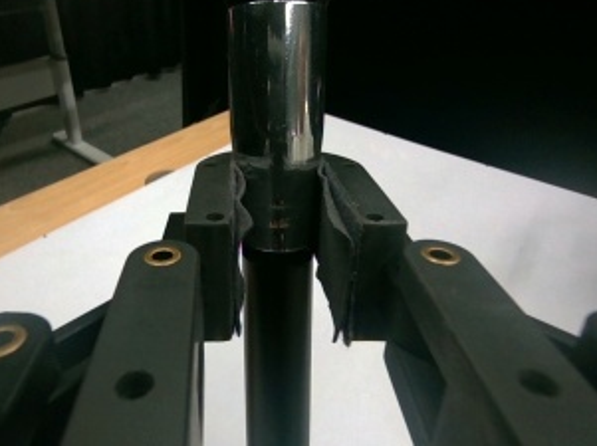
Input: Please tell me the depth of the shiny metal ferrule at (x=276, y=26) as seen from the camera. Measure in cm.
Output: 9 cm
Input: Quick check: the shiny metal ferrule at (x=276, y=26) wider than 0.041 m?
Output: Nope
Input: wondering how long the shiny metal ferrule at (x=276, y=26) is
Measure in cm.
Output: 3 cm
